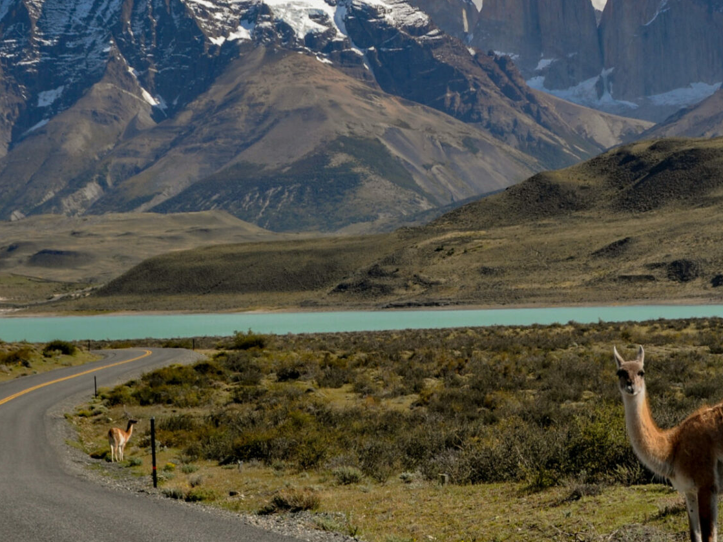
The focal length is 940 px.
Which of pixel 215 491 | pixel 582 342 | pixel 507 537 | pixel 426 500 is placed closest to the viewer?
pixel 507 537

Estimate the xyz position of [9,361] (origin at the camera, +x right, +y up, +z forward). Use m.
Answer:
(-18.70, -4.84, 54.75)

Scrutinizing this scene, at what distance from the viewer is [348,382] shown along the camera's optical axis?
39.4m

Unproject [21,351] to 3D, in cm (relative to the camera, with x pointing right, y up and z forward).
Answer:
(-1923, -460, 5822)

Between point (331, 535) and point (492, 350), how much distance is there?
119 feet

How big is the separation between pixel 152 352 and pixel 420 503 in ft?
160

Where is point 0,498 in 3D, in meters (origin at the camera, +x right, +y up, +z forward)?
(-5.79, -3.70, 16.64)

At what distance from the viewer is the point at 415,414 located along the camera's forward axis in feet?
91.6

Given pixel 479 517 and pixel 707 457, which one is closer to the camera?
pixel 707 457

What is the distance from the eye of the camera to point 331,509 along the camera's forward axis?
16.2m

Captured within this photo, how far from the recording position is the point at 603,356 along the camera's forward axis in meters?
41.1

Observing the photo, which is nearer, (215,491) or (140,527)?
(140,527)

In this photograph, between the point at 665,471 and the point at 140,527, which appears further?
the point at 140,527

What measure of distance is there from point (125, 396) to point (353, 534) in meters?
25.7

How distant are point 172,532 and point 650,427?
6.76 meters

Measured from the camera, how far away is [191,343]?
7323cm

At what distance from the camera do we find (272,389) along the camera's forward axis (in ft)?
128

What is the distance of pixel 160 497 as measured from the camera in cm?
1811

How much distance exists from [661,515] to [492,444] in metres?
7.47

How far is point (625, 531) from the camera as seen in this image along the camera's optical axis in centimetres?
1052

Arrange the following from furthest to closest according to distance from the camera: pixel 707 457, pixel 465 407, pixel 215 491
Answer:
pixel 465 407
pixel 215 491
pixel 707 457

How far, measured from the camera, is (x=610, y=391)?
2851 cm

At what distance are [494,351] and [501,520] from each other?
35579 mm
